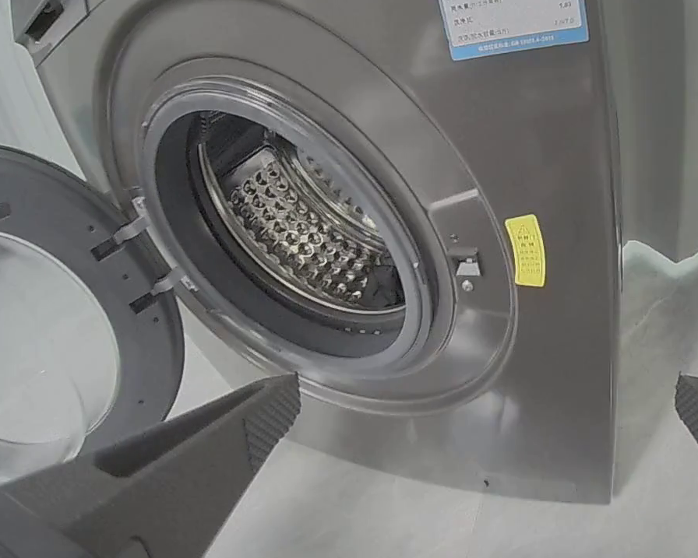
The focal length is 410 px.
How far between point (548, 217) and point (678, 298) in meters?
0.685

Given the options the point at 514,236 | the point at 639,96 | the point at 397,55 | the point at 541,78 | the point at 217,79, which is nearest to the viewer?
the point at 541,78

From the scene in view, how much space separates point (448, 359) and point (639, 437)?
16.34 inches

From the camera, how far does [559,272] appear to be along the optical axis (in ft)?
0.753

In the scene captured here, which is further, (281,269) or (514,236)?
(281,269)

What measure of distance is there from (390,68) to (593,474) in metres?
0.475

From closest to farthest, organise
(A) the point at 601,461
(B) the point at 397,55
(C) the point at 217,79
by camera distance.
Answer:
1. (B) the point at 397,55
2. (C) the point at 217,79
3. (A) the point at 601,461

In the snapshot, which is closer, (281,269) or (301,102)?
(301,102)

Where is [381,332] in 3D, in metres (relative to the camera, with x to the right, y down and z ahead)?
(0.035, 0.062, 0.476)

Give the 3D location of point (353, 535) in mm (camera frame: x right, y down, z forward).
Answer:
(-15, 404, 622)

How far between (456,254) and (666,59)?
58.1 centimetres

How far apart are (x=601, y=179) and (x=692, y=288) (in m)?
0.720

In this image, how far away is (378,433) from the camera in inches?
21.55

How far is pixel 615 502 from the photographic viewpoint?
1.554 ft

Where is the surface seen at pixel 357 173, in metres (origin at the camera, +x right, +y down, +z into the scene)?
(0.004, -0.068, 0.261)

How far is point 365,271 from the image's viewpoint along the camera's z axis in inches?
24.28

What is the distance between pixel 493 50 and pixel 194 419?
18.0 centimetres

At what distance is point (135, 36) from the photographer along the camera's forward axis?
0.961 feet

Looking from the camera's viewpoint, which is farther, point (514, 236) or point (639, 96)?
point (639, 96)

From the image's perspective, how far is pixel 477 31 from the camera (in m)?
0.156

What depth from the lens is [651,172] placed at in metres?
0.607

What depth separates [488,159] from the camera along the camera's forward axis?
20.2 centimetres

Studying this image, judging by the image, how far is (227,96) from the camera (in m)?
0.273
